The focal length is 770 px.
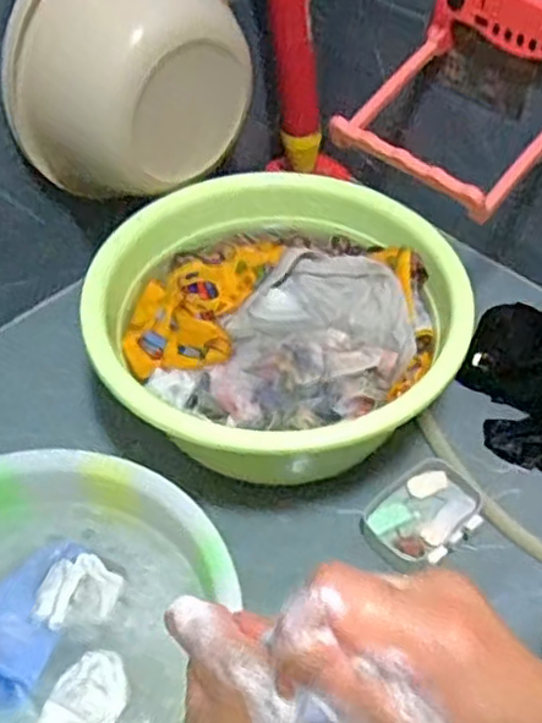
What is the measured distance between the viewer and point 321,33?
1070mm

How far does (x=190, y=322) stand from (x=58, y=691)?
39.4 centimetres

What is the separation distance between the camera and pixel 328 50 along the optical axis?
1.088 m

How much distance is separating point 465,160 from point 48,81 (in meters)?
0.539

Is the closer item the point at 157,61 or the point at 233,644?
the point at 233,644

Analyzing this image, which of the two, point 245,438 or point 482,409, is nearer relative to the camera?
point 245,438

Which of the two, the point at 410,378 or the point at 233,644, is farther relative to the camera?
the point at 410,378

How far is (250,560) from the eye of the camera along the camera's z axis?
2.664ft

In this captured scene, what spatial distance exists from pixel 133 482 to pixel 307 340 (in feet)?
0.801

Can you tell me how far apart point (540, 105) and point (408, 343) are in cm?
35.0

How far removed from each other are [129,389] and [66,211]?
1.150 ft

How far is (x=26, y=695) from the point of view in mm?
642

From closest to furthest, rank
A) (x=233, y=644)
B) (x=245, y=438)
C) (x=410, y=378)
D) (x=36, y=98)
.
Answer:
(x=233, y=644), (x=245, y=438), (x=410, y=378), (x=36, y=98)

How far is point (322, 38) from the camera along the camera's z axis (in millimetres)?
1079

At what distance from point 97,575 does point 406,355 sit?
0.380m

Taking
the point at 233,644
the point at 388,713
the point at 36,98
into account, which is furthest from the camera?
the point at 36,98

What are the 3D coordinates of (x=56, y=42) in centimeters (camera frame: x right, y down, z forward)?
(-21.6, -32.4, 82.9)

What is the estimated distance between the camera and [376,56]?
1.079m

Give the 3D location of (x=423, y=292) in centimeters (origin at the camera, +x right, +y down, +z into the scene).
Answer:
(17.3, -7.7, 86.4)

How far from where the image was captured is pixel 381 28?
1047mm

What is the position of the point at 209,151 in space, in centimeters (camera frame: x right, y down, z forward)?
(-6.9, -24.2, 91.9)

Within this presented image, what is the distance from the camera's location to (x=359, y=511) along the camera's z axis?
81.9 centimetres

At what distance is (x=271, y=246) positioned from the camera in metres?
0.917
